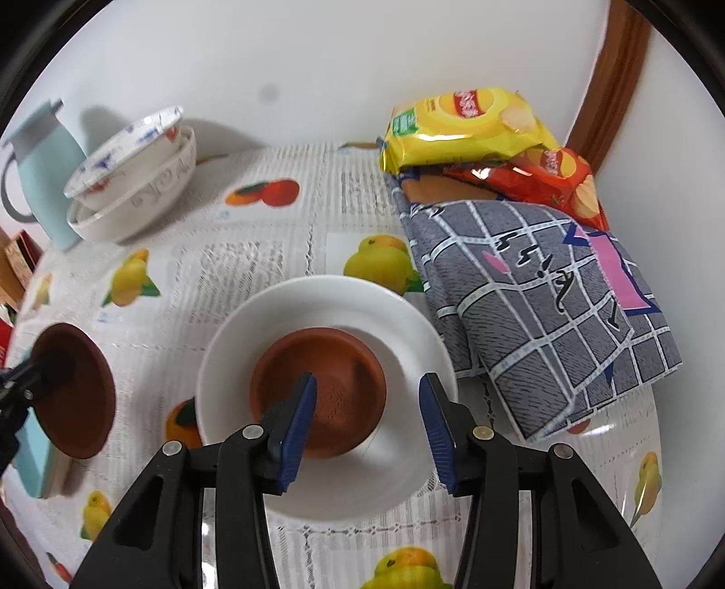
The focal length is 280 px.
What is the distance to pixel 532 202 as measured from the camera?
25.0cm

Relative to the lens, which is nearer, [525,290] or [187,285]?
[525,290]

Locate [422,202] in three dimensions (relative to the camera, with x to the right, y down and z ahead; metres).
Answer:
(0.052, -0.102, 0.249)

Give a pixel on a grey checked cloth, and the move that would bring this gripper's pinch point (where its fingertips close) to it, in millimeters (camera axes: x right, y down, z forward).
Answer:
(543, 294), offset (132, -47, 53)

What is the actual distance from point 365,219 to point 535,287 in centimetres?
15.9

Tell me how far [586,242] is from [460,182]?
15.3 centimetres

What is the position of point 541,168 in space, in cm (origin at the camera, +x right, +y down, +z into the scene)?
(18.9, -15.3, 23.4)

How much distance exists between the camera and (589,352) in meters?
0.159

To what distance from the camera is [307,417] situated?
9.4 cm

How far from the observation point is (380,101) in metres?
0.298

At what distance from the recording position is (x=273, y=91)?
0.869ft

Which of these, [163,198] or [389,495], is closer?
[389,495]

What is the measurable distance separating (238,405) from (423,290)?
15.6 cm

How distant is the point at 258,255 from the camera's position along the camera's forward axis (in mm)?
222

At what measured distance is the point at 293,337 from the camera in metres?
0.147

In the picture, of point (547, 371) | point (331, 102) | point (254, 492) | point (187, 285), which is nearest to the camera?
point (254, 492)

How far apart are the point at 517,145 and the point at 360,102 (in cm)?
21.4

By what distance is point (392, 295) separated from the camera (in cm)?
14.2

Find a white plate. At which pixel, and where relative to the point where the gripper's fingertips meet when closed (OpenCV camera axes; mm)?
(326,317), offset (-25, -32, 26)
